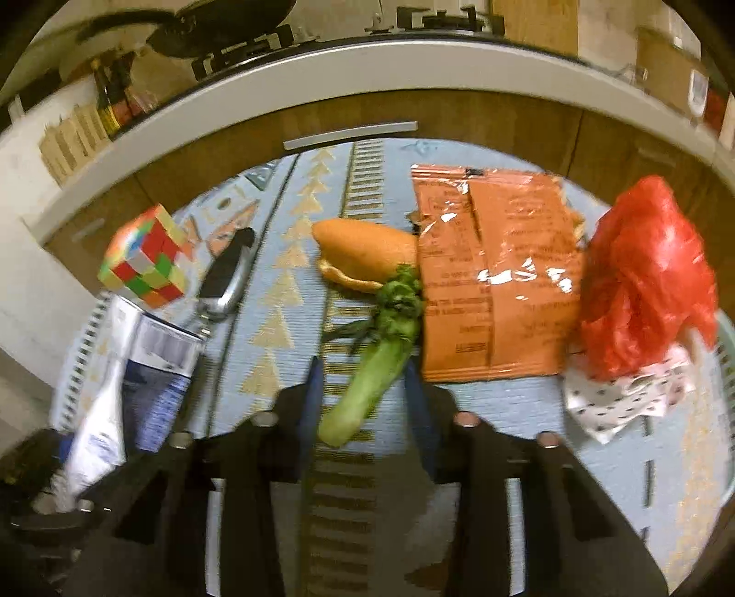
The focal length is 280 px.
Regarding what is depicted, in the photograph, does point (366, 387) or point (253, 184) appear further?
point (253, 184)

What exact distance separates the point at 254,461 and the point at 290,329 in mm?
96

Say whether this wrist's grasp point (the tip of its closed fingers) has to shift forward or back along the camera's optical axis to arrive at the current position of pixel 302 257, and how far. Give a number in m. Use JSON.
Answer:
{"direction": "forward", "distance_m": 0.050}

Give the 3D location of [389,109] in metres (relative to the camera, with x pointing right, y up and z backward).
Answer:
(0.025, 0.196, -0.246)

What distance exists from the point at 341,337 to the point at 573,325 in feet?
0.370

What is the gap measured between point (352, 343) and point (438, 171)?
9.8 centimetres

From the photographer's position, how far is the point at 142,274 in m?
0.152

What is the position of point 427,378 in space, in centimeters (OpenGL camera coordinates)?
(2.7, -3.5, -11.7)

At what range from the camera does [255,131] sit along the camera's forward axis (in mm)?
252

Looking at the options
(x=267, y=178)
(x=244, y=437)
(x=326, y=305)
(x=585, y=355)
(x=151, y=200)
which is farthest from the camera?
(x=151, y=200)

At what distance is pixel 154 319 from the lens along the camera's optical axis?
0.096m

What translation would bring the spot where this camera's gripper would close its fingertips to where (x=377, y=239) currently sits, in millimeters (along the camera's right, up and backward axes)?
(4, 64, -2)

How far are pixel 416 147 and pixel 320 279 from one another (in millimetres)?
167

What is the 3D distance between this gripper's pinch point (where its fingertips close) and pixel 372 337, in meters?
0.018

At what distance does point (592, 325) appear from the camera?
0.085 meters

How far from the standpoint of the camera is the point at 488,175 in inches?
5.04

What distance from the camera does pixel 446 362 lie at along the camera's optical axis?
0.113m

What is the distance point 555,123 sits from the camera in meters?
0.240

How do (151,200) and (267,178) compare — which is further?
(151,200)

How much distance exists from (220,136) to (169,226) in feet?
0.473

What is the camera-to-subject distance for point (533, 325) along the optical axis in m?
0.103

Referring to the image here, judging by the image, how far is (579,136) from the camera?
24.6 cm

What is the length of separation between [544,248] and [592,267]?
0.025 m

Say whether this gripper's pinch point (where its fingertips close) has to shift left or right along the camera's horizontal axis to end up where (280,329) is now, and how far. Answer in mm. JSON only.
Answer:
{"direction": "left", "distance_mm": 48}

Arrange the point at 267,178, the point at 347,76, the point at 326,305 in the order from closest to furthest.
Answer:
the point at 326,305 → the point at 347,76 → the point at 267,178

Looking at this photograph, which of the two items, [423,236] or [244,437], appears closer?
[244,437]

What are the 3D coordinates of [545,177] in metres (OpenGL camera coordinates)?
(0.097, 0.066, -0.121)
